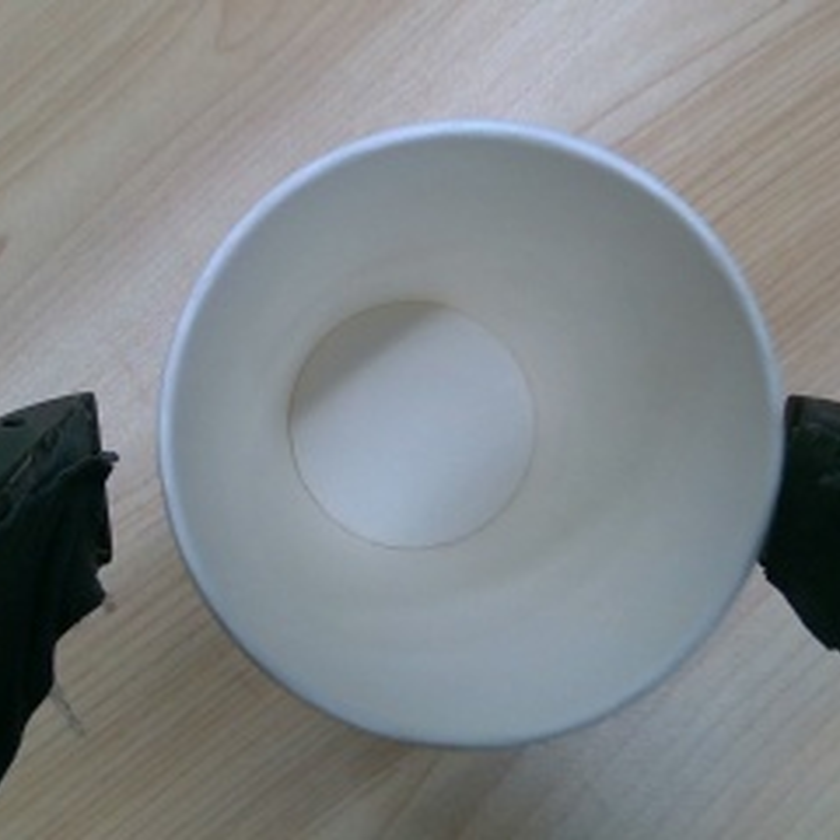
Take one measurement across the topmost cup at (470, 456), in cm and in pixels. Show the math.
Actual size ~ 7.3 cm
Opposite edges: (470, 124), (470, 743)
Size in pixels = 743 - 124 = 619 px
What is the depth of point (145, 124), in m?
0.169
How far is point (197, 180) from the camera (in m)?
0.169
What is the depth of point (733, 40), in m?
0.171
